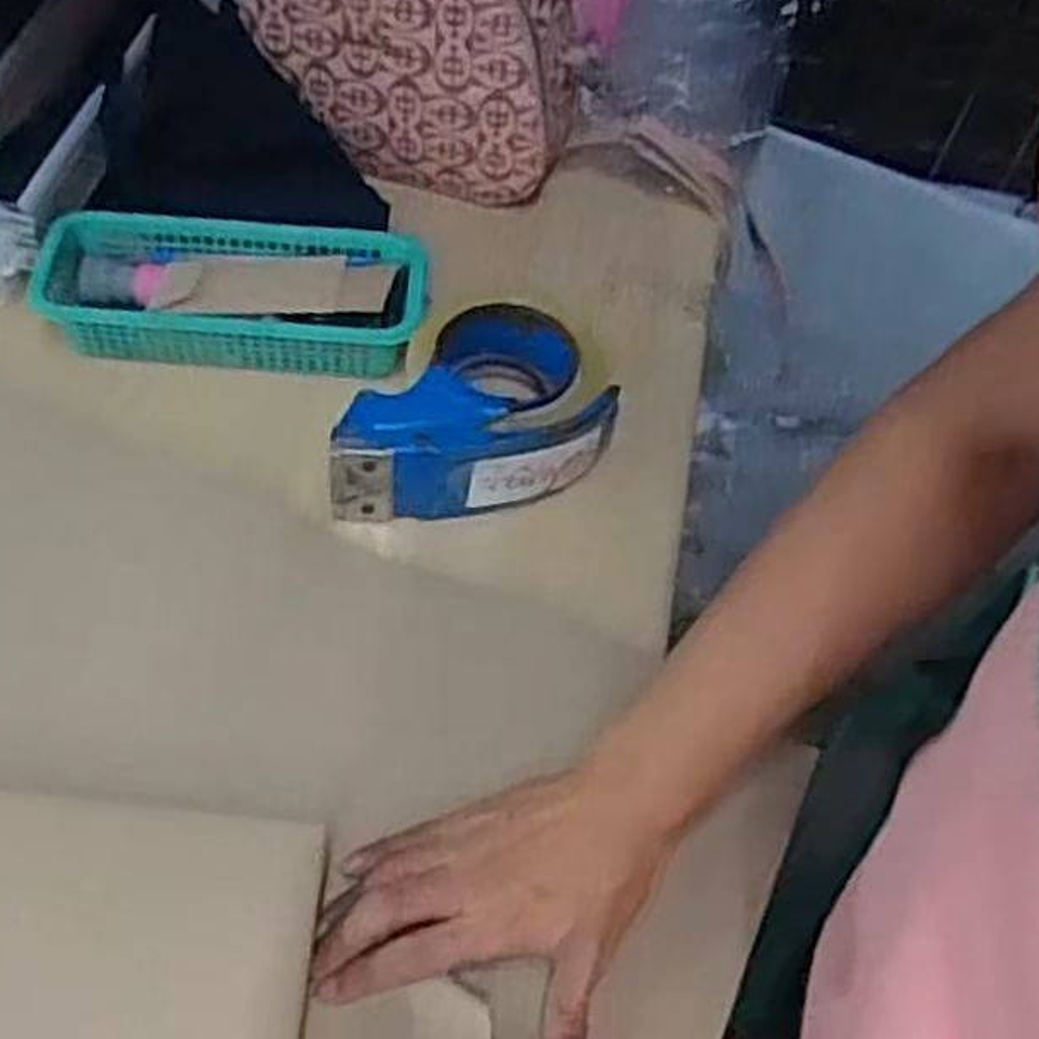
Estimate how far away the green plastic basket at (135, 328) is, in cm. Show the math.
Opposite edges: (29, 277), (428, 310)
Real span ~ 23.9 cm
Apparent span = sqrt((428 - 29)**2 + (310 - 277)**2) = 400 px
Focal length ~ 1170 px
Depth = focal length * real span / apparent span = 1170 * 23.9 / 400 = 69.9 cm
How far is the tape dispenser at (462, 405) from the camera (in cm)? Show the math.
Opposite edges: (334, 425), (615, 423)
Real span ~ 15.7 cm
Apparent span = sqrt((615 - 334)**2 + (425 - 423)**2) = 281 px
Depth = focal length * real span / apparent span = 1170 * 15.7 / 281 = 65.4 cm
